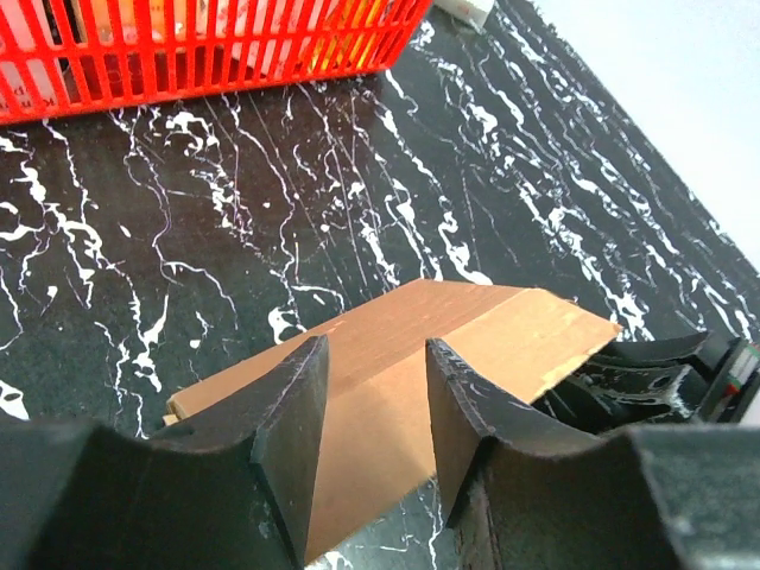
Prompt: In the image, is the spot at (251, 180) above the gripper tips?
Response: Yes.

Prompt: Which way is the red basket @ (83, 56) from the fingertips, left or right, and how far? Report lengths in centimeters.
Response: Left: 19.2 centimeters.

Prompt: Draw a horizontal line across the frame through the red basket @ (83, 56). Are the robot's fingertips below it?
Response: Yes.

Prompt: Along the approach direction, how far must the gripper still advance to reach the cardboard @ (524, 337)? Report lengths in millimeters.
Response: About 36 millimeters.

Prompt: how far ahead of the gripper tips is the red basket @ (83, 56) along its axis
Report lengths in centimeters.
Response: About 22.3 centimeters.

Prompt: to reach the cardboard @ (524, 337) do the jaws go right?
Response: Yes.

